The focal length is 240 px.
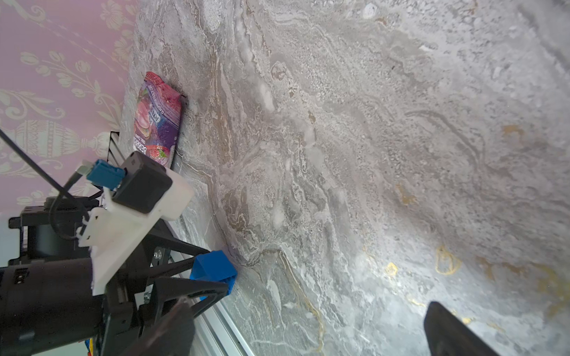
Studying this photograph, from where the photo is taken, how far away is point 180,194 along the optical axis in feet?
0.625

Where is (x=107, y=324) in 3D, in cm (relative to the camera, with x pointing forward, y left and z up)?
(16.9, 11.8, -9.2)

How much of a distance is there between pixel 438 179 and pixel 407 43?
3.36 inches

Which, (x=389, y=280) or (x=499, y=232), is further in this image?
(x=389, y=280)

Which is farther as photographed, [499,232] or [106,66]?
[106,66]

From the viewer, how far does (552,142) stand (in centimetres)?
10.1

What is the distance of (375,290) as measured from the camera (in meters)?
0.160

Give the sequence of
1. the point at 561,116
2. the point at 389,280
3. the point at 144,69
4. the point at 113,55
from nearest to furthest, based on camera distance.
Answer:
the point at 561,116
the point at 389,280
the point at 144,69
the point at 113,55

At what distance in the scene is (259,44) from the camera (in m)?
0.250

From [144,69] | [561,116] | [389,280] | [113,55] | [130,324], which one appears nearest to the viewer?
[561,116]

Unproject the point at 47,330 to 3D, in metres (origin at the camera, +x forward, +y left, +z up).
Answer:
(0.170, 0.156, -0.095)

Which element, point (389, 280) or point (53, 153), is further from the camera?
point (53, 153)

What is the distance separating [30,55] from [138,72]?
199 mm

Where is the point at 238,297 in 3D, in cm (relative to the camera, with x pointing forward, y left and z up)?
(26.8, 5.0, -12.5)

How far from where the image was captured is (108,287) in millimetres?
184

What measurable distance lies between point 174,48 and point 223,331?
0.391 meters

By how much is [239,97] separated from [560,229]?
272mm

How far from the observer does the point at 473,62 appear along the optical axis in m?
0.124

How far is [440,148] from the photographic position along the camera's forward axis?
0.134 m

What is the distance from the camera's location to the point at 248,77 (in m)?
0.262

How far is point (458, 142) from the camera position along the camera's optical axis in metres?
0.128

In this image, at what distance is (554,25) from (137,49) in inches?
24.23

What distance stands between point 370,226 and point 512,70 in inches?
4.47
